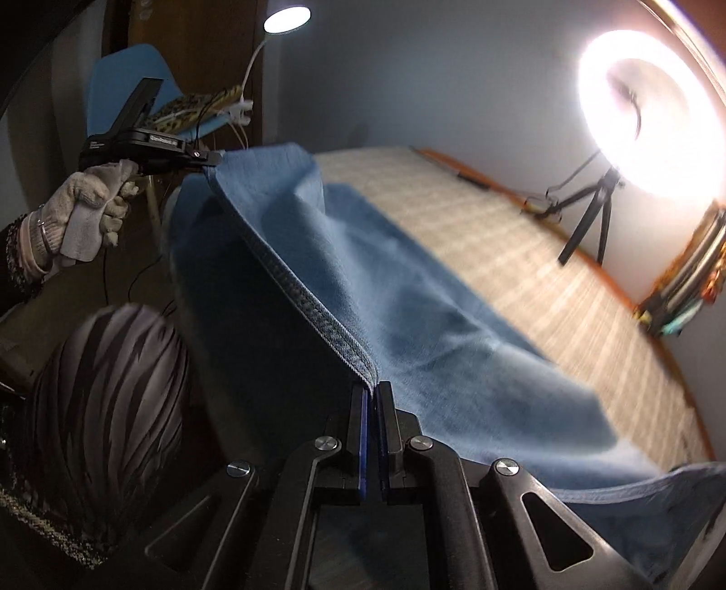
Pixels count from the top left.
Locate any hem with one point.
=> (295, 291)
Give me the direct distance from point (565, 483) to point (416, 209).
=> 40.1 cm
